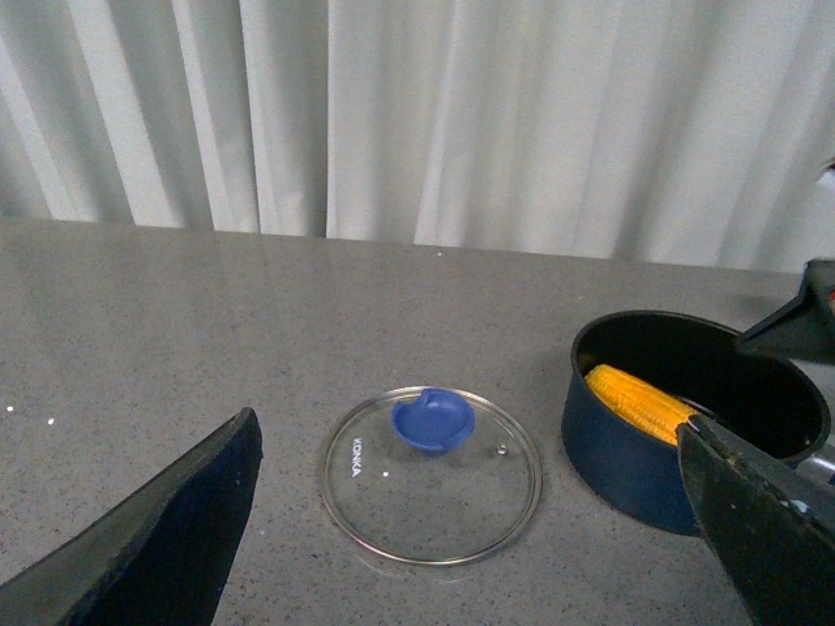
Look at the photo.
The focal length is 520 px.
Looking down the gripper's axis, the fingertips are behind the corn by 9 inches.
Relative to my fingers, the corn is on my right.
